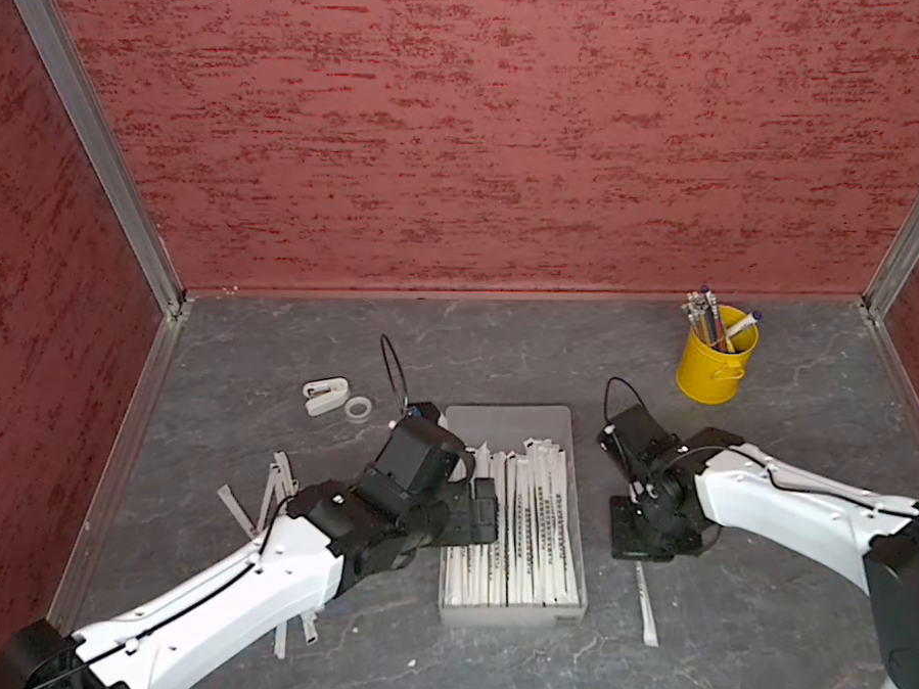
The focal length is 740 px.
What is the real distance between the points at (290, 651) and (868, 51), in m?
1.028
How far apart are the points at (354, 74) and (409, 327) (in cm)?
39.9
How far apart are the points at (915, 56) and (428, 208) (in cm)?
68.3
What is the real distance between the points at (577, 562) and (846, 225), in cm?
69.9
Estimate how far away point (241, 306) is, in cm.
122.6
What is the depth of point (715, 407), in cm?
109.8
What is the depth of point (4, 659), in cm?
43.1
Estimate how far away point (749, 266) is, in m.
1.232
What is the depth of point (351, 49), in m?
0.938
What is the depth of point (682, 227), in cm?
116.5
